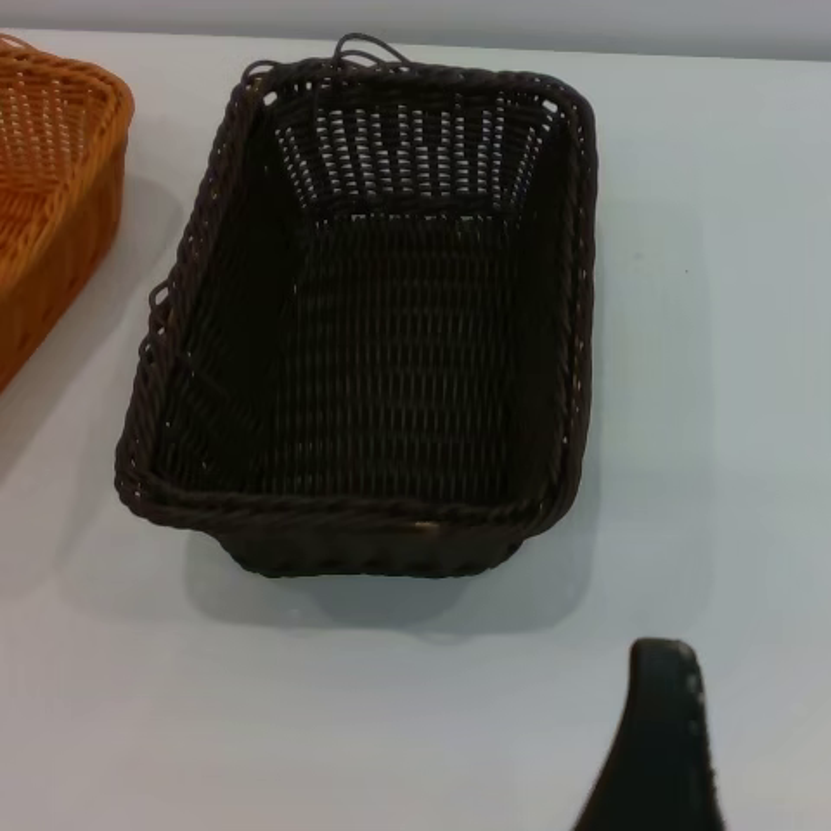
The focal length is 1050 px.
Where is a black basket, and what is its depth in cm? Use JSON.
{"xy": [374, 331], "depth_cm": 58.4}
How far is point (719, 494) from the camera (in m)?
0.539
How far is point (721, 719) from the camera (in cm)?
47.6
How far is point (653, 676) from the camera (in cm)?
11.6
